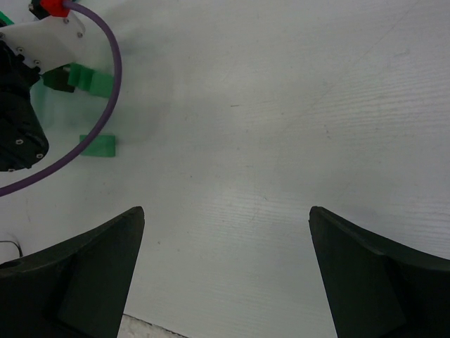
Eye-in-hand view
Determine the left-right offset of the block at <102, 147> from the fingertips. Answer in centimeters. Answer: Left by 16.9 cm.
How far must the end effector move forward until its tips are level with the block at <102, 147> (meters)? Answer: 0.178 m.
